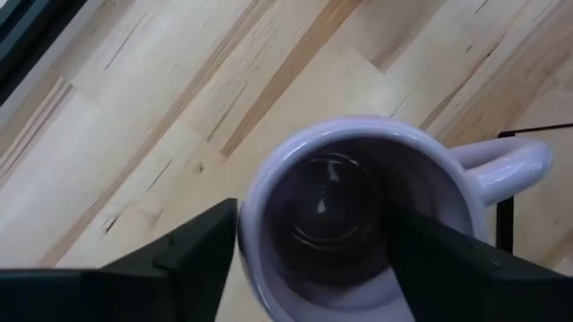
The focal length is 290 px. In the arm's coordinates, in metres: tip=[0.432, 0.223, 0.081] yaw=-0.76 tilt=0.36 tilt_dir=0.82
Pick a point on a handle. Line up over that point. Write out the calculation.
Handle: at (506, 164)
Where the gripper would land: (311, 206)
Error right in the picture ≈ 0.063 m
Error up in the picture ≈ 0.018 m
Picture right, in the arm's axes = (cos(yaw), sin(yaw)) = (cos(-0.76), sin(-0.76)) = (0.725, -0.689)
Picture up, in the arm's axes = (-sin(yaw), cos(yaw)) = (0.689, 0.725)
Move = error right × picture right + error up × picture up = 0.063 × (0.725, -0.689) + 0.018 × (0.689, 0.725) = (0.058, -0.030) m
Target = tip + move = (0.432, 0.223) + (0.058, -0.030) = (0.490, 0.193) m
Length of the move = √(0.058² + (-0.030)²) = 0.065 m
Lined up to begin with (within 0.02 m)? 0.065 ≥ 0.02, so no
